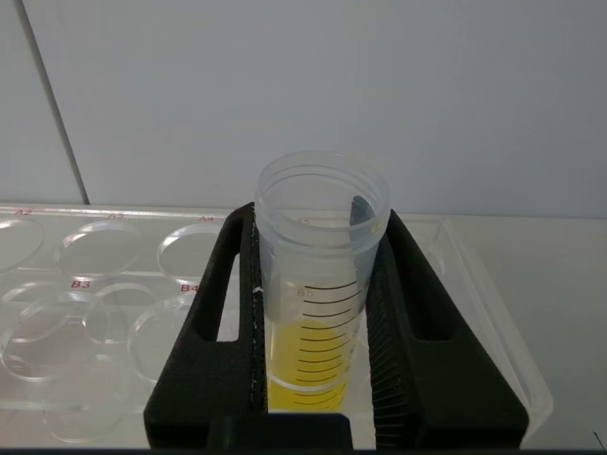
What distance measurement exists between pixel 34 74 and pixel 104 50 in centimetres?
4.5

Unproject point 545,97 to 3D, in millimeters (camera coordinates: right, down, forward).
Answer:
(139, -75, 246)

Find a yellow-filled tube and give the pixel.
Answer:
(315, 297)

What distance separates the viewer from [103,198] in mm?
274

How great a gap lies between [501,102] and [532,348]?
138 millimetres

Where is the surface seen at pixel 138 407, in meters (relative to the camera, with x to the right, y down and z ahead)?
(-0.067, 0.074, 0.162)

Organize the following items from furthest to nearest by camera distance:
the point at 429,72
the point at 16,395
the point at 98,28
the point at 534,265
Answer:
the point at 534,265
the point at 429,72
the point at 98,28
the point at 16,395

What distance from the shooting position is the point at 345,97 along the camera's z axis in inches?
9.43

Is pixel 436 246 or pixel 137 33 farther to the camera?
pixel 436 246

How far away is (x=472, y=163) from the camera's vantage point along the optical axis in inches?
10.72

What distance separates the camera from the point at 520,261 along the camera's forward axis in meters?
0.262

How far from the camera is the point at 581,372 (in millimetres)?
203

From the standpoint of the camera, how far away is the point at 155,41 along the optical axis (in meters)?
0.213

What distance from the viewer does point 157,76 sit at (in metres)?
0.225

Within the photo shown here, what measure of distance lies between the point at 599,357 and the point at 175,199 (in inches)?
10.09

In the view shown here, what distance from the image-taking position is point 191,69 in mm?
224

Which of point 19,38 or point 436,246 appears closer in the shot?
point 19,38

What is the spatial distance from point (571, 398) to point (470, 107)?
159 mm
